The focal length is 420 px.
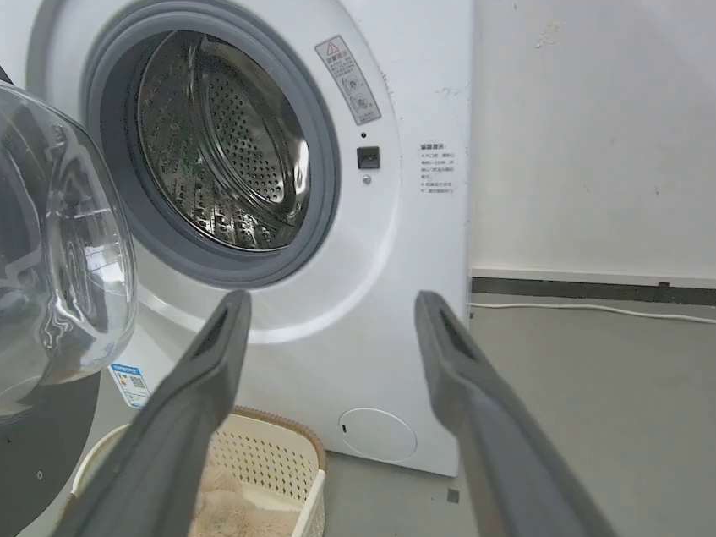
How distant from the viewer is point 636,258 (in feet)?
3.025

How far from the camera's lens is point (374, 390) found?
0.554 m

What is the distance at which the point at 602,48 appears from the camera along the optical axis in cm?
76.5

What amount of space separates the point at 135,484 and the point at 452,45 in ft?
1.212

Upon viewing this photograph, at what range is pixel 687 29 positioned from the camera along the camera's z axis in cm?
72.3

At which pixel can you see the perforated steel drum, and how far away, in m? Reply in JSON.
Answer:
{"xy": [221, 147], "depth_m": 0.857}

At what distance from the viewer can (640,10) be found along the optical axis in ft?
2.384

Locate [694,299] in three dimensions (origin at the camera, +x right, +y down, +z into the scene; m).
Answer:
(0.713, 0.067, 0.926)

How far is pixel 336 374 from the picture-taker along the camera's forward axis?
55.6 cm

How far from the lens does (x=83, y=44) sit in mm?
446

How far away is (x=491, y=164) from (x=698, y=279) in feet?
1.611

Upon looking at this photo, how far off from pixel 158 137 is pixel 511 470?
2.228 feet

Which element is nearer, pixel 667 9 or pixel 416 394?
pixel 416 394

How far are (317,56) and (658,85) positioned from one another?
0.695 meters

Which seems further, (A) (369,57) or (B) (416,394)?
(B) (416,394)

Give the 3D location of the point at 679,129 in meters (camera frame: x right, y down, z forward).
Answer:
(0.582, -0.252, 0.794)

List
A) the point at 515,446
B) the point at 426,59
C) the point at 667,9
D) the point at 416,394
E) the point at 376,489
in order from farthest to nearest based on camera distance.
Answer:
the point at 667,9 > the point at 376,489 > the point at 416,394 > the point at 426,59 > the point at 515,446

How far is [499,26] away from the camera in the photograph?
78.7 cm
